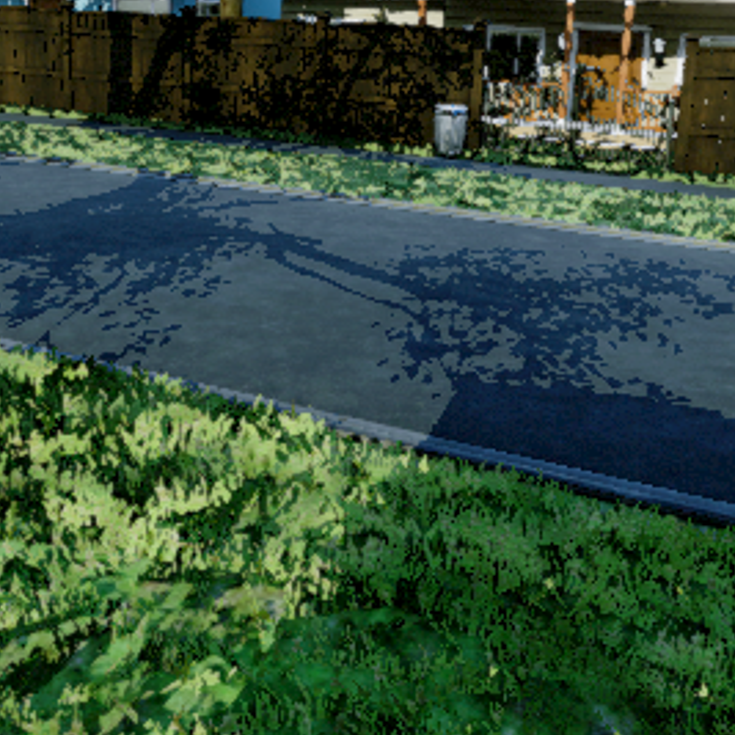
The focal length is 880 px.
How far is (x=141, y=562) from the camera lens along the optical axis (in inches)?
170

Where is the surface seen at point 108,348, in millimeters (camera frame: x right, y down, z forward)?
(-2009, -200, 7056)

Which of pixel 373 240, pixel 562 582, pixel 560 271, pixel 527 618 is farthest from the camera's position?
pixel 373 240

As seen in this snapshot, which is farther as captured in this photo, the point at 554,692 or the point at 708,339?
the point at 708,339

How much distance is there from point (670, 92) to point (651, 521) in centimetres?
1449

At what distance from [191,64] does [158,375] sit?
47.0 feet

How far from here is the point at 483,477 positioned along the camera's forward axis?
516cm

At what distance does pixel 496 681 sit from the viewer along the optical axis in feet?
12.1

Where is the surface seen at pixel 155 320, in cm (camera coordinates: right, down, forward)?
(-179, -45, 764)

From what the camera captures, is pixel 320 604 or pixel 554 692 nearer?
pixel 554 692

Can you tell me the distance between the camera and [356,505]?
471 centimetres

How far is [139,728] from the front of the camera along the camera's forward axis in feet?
11.2

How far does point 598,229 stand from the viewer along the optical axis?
38.2 ft

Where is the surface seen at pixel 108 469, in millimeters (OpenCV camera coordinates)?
(-1385, 502, 5003)

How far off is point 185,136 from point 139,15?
3545 millimetres

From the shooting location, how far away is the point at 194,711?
11.4 feet

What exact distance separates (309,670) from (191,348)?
150 inches

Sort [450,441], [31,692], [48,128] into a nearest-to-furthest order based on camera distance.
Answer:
1. [31,692]
2. [450,441]
3. [48,128]

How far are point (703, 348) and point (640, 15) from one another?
44.3 feet

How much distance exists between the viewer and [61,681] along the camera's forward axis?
360 cm

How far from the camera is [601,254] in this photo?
10361mm

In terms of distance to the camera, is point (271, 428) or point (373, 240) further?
point (373, 240)

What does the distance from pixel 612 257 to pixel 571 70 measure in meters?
10.6
